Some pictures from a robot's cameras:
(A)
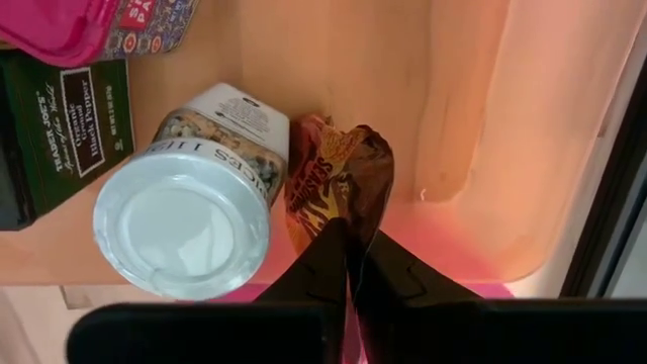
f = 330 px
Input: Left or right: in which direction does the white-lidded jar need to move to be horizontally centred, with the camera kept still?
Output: Right
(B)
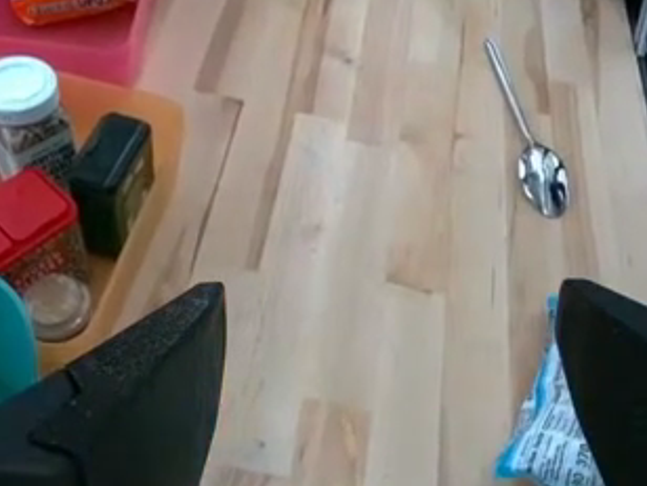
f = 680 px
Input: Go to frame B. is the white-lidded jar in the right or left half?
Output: Left
